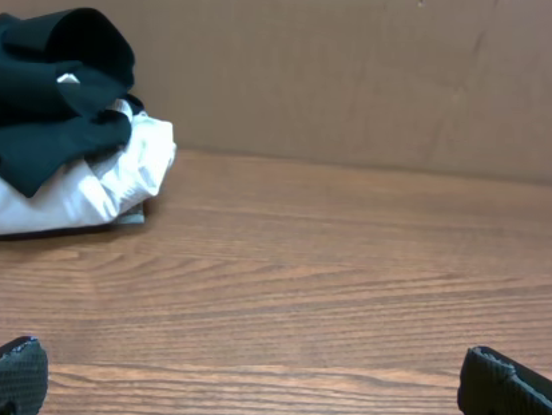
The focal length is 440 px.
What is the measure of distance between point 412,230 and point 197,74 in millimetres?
329

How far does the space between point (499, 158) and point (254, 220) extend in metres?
0.444

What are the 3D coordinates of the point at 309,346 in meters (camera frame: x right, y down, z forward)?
(0.025, 0.105, 0.332)

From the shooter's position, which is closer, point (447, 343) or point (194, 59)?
point (447, 343)

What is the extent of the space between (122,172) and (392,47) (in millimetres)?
383

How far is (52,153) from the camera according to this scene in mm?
323

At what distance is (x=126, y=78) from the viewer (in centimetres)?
45.3

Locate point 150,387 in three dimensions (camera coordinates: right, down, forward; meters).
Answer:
(-0.081, 0.116, 0.276)

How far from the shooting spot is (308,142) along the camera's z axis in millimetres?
631

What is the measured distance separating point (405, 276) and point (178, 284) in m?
0.221

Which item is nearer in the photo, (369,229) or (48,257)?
(48,257)

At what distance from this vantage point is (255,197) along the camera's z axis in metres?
0.522

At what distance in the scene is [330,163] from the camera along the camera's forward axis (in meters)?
0.651

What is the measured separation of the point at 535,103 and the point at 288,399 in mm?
587

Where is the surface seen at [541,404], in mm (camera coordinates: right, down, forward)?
(43, 32, 72)

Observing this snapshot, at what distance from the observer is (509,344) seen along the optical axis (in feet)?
1.224

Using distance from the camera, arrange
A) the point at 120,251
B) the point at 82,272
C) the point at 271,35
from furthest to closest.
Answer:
the point at 271,35 > the point at 120,251 > the point at 82,272

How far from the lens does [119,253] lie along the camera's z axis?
38.6 centimetres

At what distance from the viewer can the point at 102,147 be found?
364 mm

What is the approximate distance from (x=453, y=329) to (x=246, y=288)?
7.13 inches

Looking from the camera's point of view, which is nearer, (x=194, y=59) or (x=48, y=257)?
(x=48, y=257)

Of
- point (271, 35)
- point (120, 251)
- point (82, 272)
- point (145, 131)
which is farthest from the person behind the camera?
point (271, 35)

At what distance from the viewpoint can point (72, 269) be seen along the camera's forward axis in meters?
0.357
